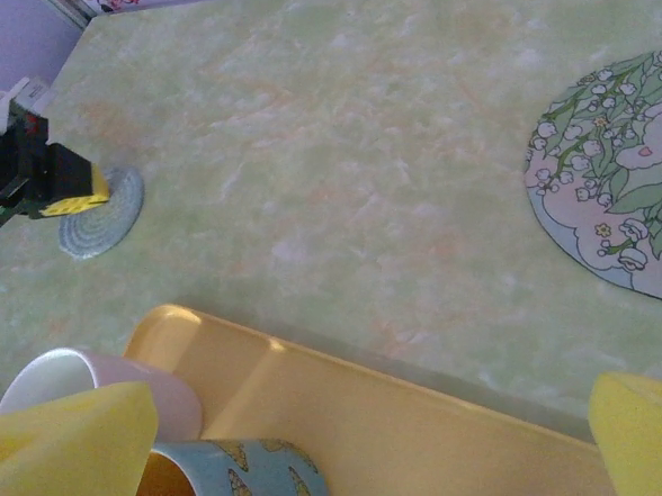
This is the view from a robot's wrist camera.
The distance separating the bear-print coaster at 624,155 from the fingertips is 27.1 centimeters.
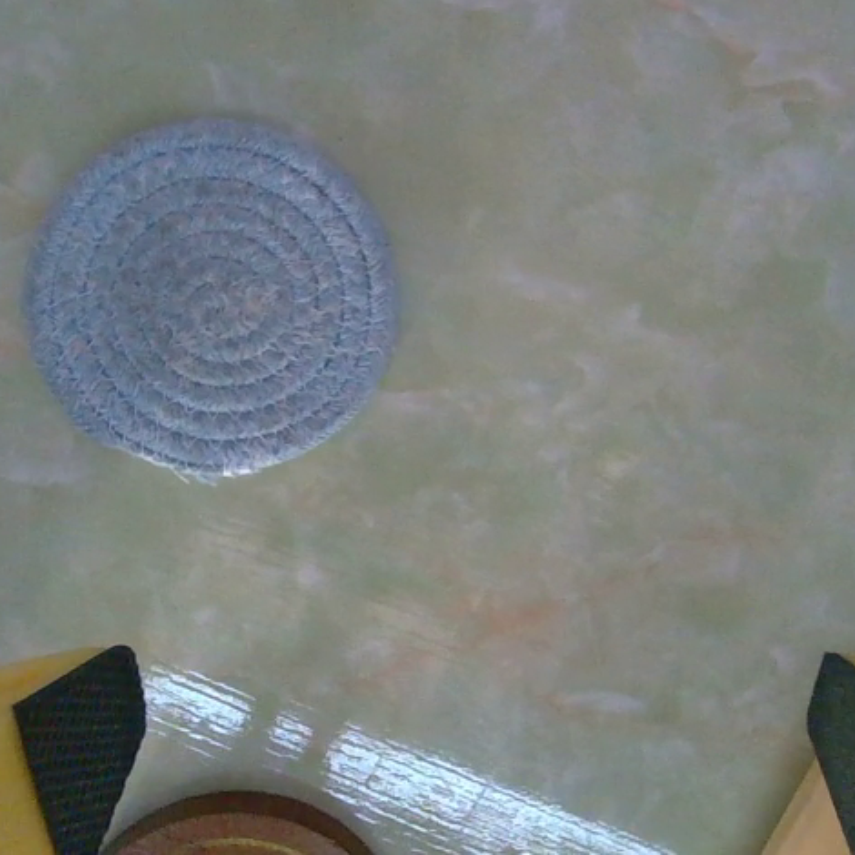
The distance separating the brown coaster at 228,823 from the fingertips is 17.5 centimeters.
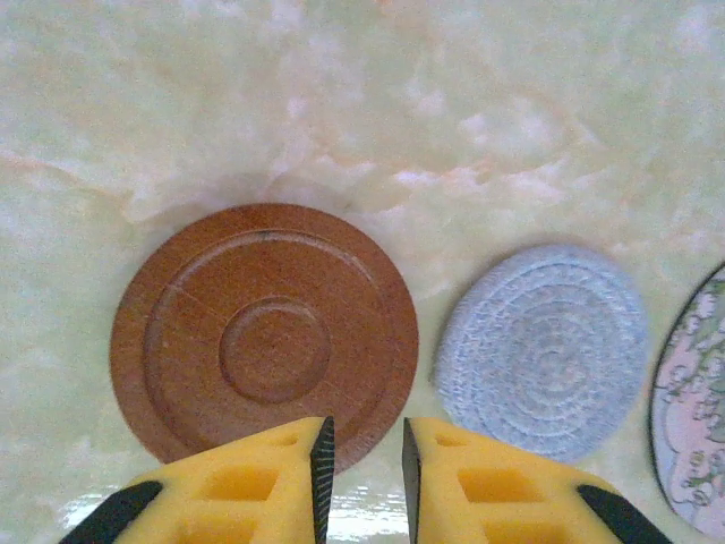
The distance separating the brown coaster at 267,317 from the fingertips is 7.4 centimeters.
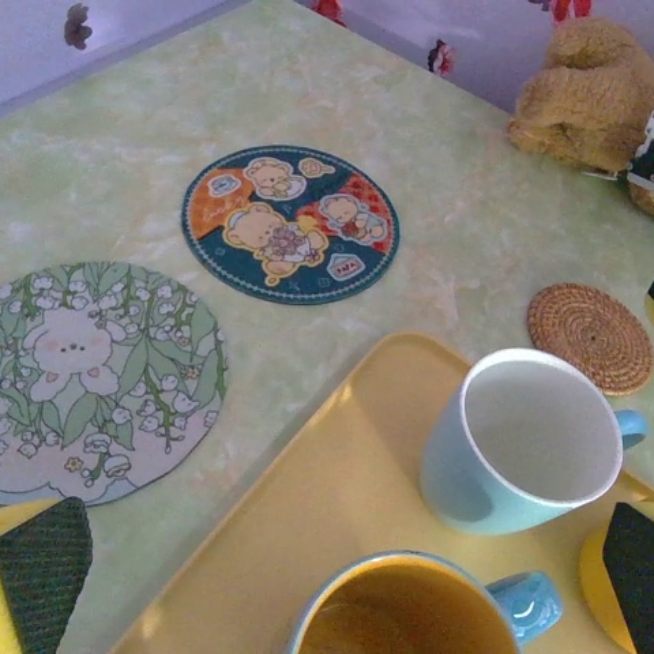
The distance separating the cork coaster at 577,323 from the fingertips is 39.4 centimeters.
